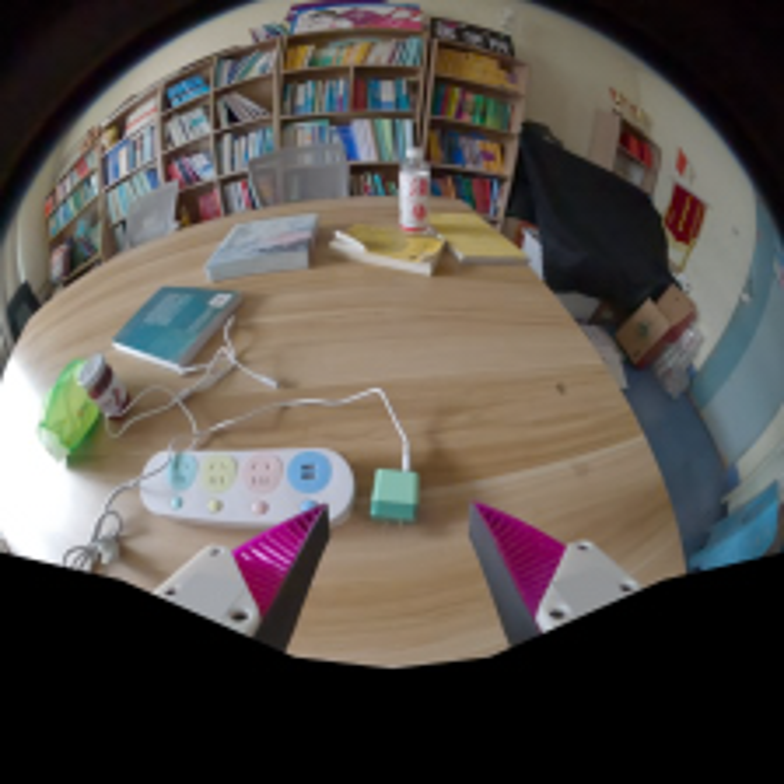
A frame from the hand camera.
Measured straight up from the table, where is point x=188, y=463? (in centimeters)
3.0
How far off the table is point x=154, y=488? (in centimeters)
3.0
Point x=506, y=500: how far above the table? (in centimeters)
0.0
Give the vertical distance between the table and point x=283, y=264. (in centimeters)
1.6
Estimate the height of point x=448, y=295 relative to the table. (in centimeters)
0.0
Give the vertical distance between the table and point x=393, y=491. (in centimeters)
2.8
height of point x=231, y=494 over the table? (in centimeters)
3.0
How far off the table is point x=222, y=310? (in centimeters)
1.8
